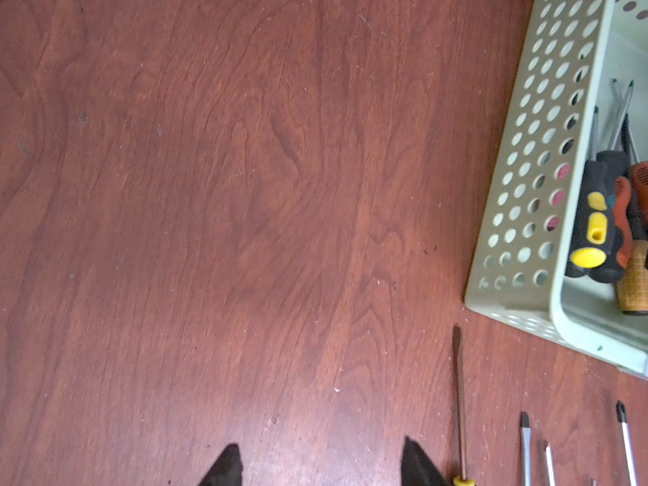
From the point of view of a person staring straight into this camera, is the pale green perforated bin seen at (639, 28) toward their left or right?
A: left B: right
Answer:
A
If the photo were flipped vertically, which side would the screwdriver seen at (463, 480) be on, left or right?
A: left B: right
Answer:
B
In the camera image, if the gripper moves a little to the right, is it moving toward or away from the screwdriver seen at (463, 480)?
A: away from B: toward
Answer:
B
